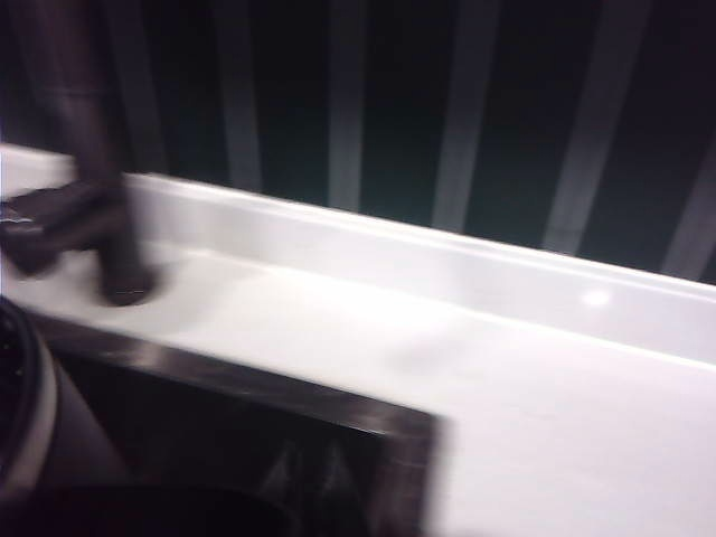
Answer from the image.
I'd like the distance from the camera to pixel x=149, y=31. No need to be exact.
34 centimeters
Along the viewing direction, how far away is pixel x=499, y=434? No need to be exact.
29 centimeters
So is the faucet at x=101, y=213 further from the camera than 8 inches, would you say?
Yes
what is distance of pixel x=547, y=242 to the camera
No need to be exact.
35 centimeters
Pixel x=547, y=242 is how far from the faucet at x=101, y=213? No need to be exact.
28 centimeters
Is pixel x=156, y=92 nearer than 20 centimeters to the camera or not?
No
